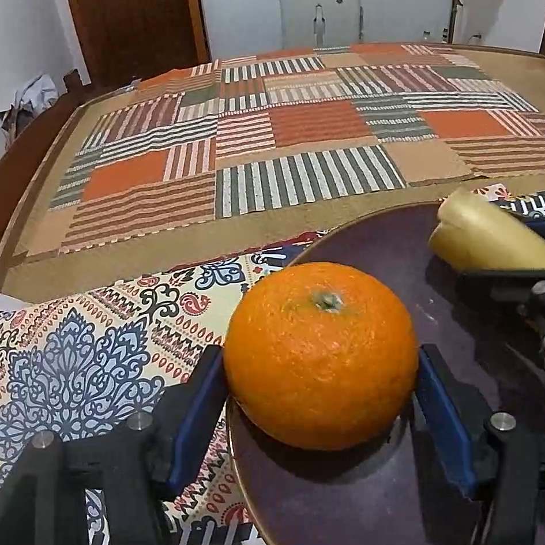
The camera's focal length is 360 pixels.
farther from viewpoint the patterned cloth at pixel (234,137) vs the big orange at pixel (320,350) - The patterned cloth
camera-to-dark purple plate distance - 3.8 inches
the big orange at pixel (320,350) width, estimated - 2.3 inches
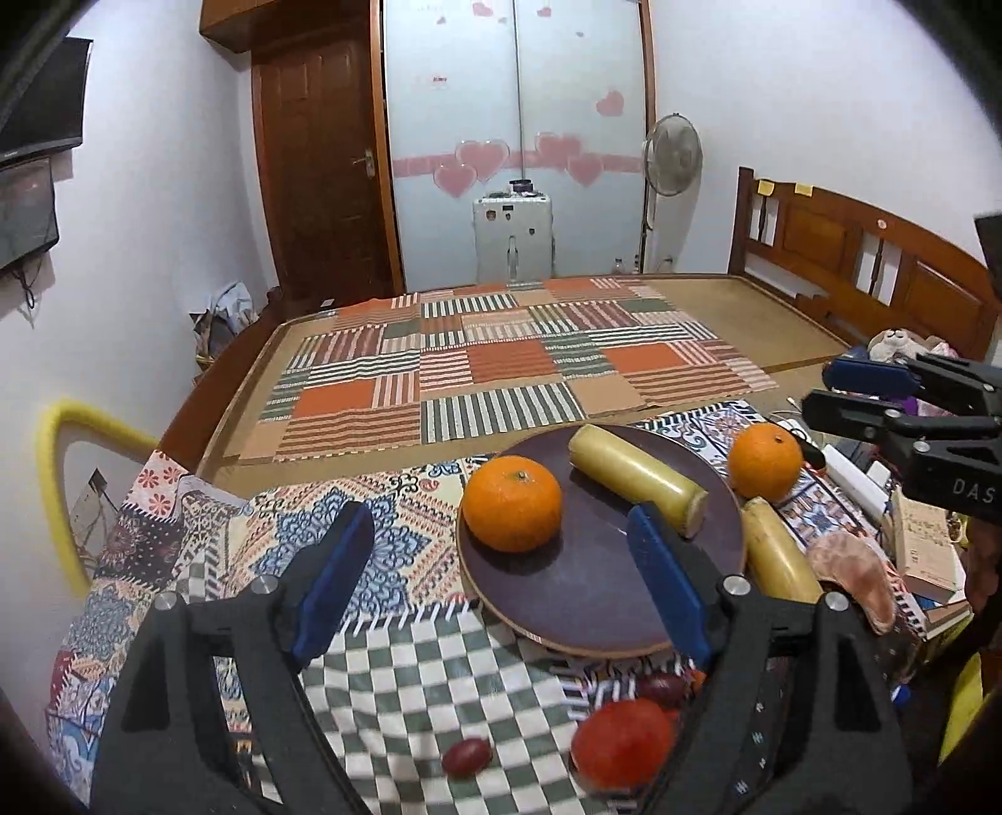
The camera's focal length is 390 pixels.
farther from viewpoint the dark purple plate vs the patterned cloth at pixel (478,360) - The patterned cloth
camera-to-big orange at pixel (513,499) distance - 8.6 inches
